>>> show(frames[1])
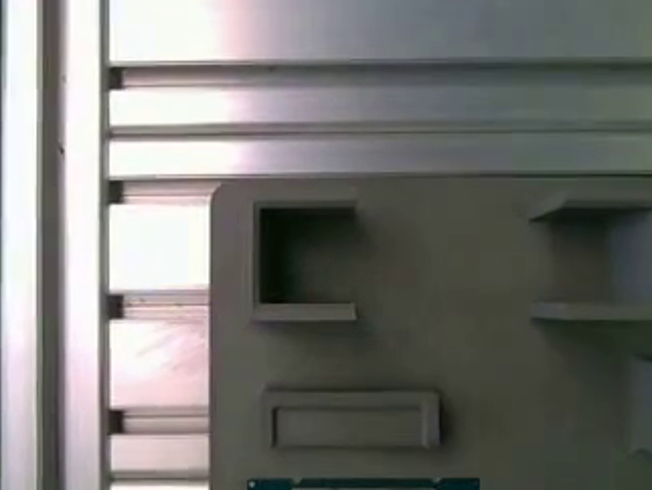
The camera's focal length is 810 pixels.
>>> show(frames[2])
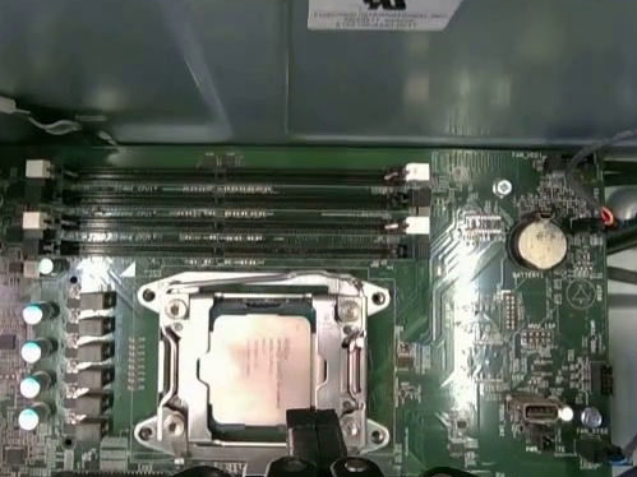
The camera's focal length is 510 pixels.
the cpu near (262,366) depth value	0.198 m.
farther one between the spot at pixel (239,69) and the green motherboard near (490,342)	The green motherboard near (490,342).
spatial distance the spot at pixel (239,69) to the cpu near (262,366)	0.115 m.
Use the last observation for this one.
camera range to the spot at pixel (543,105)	0.167 m.
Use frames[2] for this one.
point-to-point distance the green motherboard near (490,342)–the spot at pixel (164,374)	0.133 m.
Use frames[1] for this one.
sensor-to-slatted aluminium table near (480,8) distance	0.285 m.
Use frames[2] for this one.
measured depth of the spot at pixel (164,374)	0.198 m.
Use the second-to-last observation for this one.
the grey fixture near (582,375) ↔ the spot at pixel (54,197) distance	0.192 m.
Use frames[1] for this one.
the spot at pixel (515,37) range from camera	0.284 m.
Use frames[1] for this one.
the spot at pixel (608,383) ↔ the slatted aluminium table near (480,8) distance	0.137 m.
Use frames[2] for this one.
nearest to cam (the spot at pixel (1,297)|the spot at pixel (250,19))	The spot at pixel (250,19).
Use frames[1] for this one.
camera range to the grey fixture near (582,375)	0.271 m.
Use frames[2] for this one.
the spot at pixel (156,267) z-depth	0.205 m.
